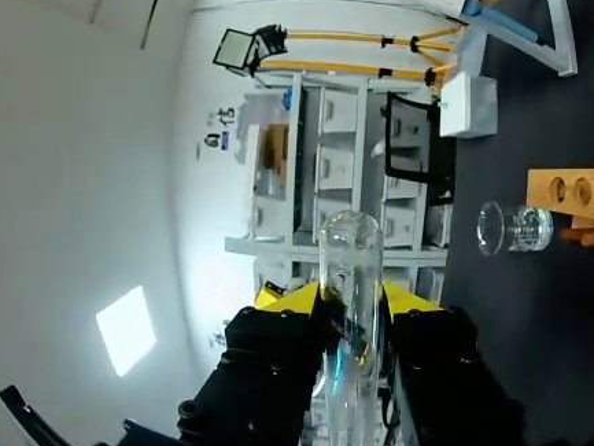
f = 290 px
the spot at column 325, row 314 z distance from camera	11.5 cm
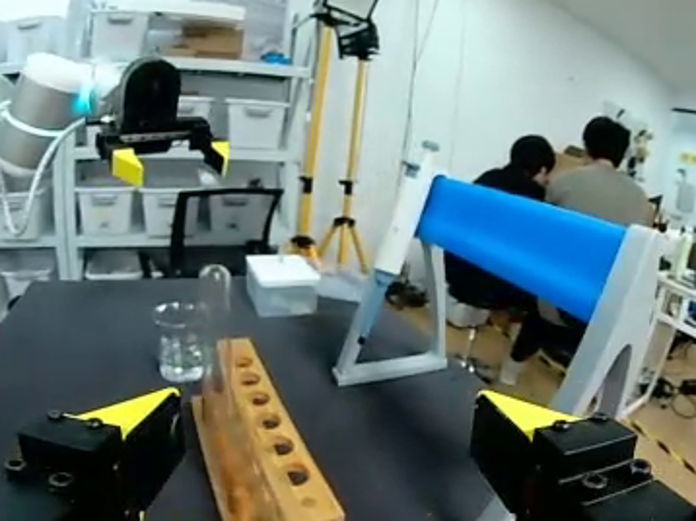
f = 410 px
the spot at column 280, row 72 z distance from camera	176.4 cm
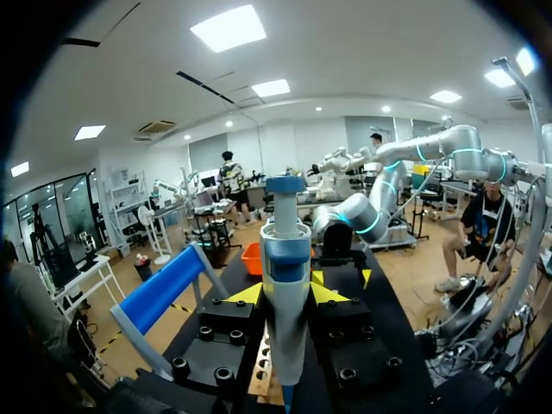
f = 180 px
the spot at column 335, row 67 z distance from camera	199.6 cm
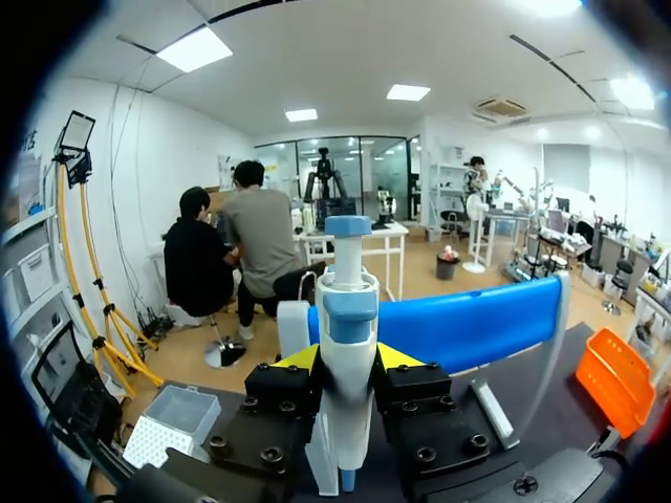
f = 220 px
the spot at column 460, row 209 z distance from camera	404.4 cm
